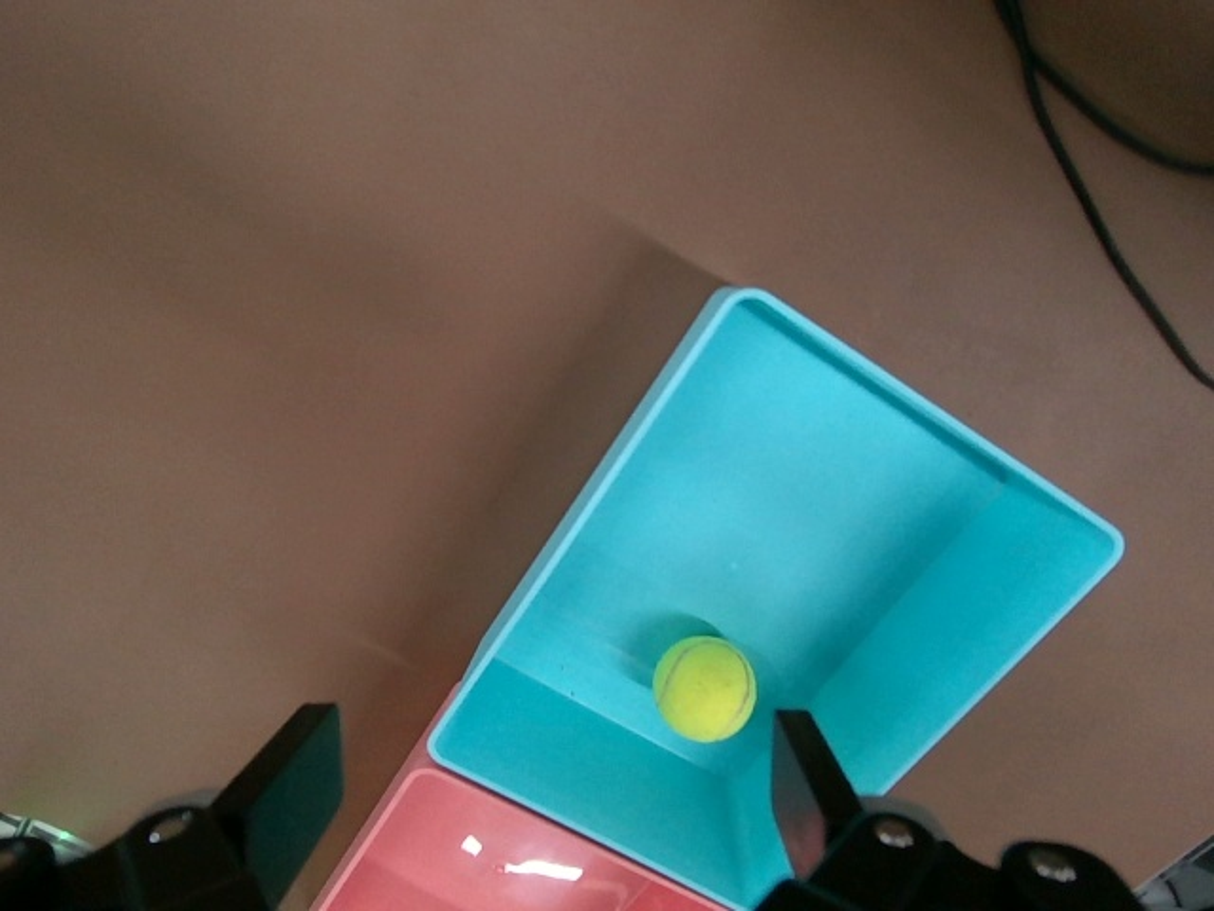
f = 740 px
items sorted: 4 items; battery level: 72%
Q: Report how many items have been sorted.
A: 4 items
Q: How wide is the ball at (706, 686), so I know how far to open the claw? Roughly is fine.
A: 6 centimeters
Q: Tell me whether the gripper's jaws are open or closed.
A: Open
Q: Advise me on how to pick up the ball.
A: Close the jaws around its sides with a gentle but firm squeeze so it doesn't roll away.
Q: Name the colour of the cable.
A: Black
